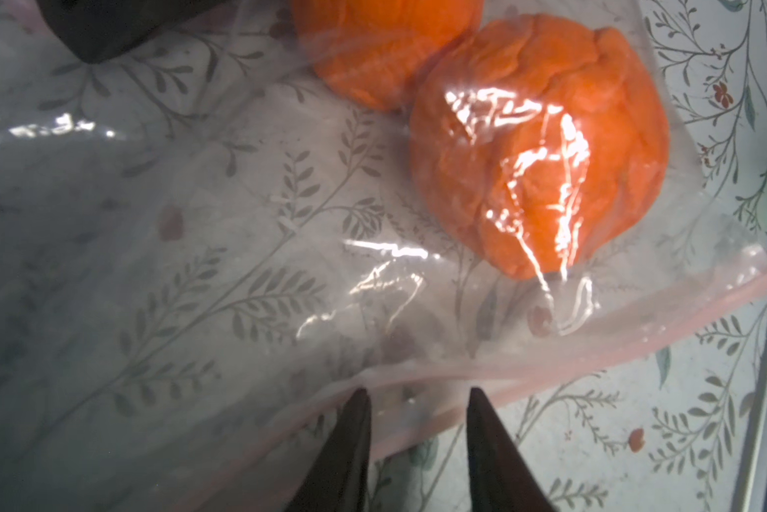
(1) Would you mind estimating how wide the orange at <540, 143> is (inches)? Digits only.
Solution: 3.0
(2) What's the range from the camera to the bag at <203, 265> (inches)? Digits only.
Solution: 4.0
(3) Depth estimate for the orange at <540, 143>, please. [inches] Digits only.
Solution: 3.4
